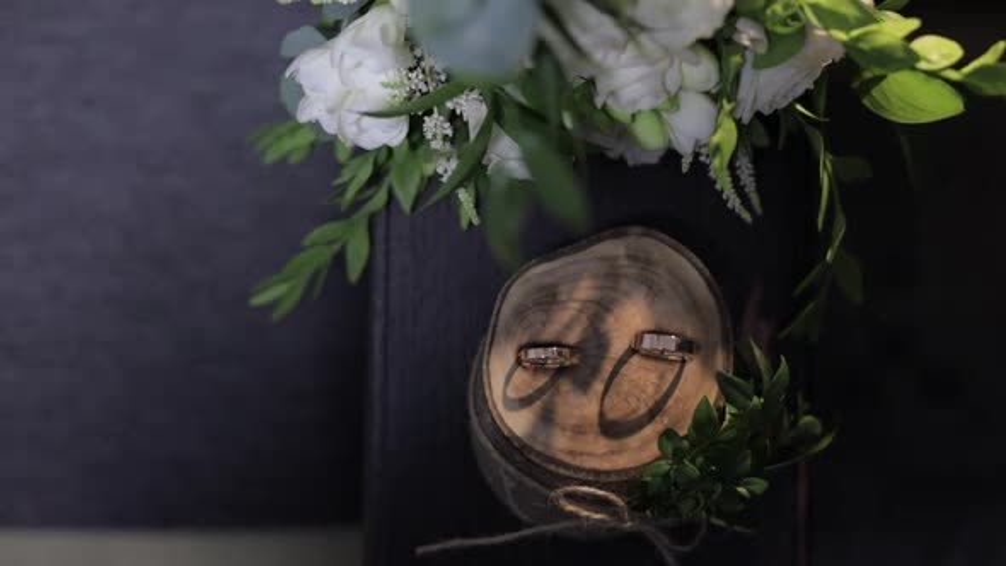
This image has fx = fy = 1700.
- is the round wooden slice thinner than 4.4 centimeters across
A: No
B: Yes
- A: No
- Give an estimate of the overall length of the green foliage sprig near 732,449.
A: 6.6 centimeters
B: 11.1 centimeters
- A: 6.6 centimeters
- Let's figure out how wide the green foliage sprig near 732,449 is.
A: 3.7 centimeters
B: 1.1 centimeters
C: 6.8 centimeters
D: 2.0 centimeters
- A: 3.7 centimeters
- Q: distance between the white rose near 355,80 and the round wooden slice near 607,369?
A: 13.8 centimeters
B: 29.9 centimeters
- A: 13.8 centimeters
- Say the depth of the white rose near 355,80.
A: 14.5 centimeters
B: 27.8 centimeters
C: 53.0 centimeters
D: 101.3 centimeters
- C: 53.0 centimeters
